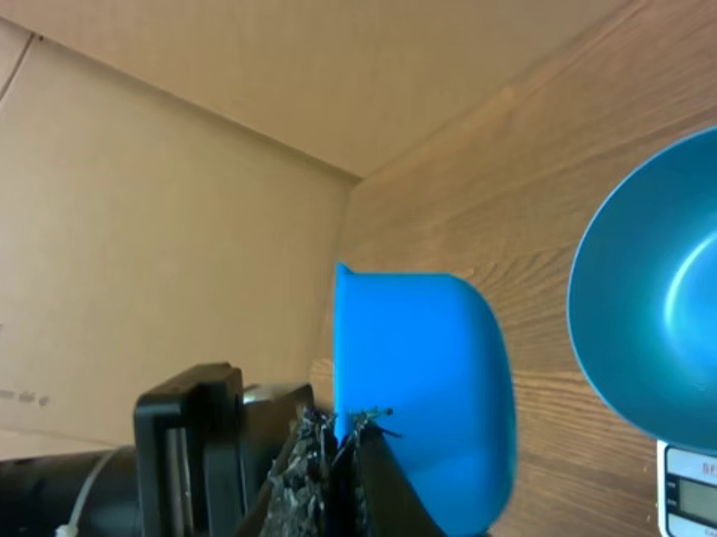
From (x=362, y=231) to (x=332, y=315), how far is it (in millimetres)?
173

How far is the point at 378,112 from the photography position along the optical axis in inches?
29.79

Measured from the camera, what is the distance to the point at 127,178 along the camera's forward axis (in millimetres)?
809

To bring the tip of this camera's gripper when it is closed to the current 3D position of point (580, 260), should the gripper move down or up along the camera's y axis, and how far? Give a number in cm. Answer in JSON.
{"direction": "up", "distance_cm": 4.0}

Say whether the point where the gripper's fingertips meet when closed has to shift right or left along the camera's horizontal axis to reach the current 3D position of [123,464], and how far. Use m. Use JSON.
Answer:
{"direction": "left", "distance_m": 0.073}

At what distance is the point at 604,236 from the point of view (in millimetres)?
314

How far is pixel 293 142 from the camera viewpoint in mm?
894

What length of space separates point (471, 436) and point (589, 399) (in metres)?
0.343

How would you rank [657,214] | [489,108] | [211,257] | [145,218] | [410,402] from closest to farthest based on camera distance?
[410,402]
[657,214]
[489,108]
[145,218]
[211,257]

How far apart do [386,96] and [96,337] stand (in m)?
0.588

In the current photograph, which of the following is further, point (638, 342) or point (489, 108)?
point (489, 108)

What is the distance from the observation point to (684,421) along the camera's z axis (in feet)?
0.840

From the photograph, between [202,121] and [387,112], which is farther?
[202,121]

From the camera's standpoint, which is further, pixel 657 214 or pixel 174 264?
pixel 174 264

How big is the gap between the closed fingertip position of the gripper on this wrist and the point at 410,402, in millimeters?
16

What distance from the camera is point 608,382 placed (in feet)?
0.928

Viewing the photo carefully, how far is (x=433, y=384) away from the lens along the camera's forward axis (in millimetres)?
105

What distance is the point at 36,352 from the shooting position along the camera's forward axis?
71.9 centimetres

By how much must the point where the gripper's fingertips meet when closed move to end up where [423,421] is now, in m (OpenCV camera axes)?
(0.016, -0.002, 0.008)

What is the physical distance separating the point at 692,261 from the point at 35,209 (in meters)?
0.836

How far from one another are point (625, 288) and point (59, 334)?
30.21 inches

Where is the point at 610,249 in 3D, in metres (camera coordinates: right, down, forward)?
(0.164, -0.012, 0.317)

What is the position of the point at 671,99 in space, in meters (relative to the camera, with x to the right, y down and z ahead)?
(0.263, -0.143, 0.407)

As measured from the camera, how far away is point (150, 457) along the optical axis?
0.128 meters

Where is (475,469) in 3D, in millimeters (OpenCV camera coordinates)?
(25, 42, 103)

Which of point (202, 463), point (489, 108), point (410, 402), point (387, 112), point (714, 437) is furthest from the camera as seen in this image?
point (387, 112)

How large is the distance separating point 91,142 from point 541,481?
2.629 ft
